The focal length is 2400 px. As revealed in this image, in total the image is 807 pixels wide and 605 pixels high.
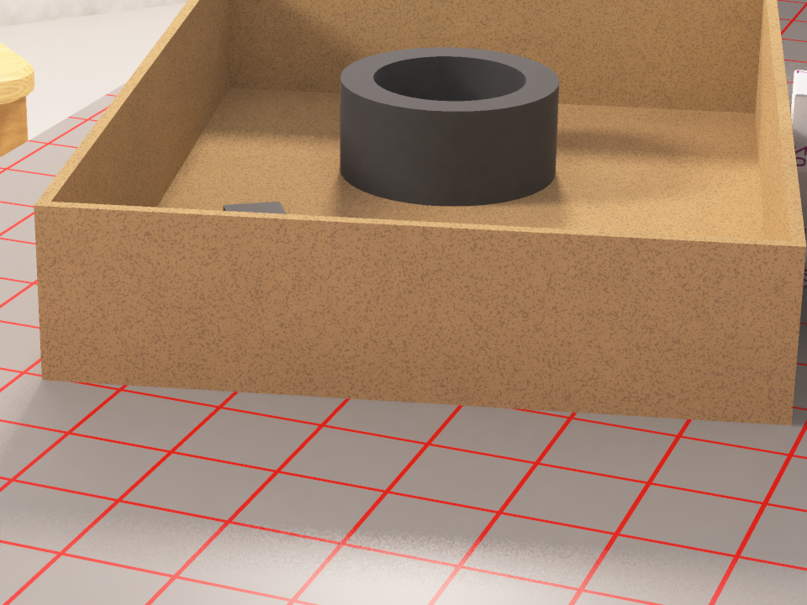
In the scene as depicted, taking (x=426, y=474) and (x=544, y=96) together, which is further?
(x=544, y=96)

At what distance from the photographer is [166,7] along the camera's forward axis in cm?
427.1

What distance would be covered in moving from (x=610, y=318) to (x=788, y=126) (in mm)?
168

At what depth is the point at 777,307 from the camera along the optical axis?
3.027ft

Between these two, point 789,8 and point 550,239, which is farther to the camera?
point 789,8

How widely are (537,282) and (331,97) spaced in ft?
1.35

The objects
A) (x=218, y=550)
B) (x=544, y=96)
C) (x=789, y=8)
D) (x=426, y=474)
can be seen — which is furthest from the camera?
(x=789, y=8)

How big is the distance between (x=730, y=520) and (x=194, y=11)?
475 mm

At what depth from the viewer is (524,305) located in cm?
93.4

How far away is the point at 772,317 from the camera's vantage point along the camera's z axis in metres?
0.92

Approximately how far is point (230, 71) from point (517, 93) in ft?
0.73

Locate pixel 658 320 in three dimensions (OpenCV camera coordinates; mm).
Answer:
(99, 7, 930)

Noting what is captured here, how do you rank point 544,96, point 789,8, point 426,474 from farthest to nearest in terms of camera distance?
point 789,8
point 544,96
point 426,474

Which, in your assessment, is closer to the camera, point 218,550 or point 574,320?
point 218,550

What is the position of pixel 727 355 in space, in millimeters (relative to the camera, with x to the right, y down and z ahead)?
(126, 21, 933)

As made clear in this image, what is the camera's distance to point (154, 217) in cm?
93.8

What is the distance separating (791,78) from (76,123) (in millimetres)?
409

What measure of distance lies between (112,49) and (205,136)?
9.255 ft

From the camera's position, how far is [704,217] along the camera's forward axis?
115.0 cm

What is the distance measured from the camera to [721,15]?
1285 millimetres

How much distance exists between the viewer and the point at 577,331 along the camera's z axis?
936mm

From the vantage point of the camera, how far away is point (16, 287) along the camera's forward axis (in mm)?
1062

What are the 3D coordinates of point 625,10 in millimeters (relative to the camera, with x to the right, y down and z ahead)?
(119, -157, 1290)
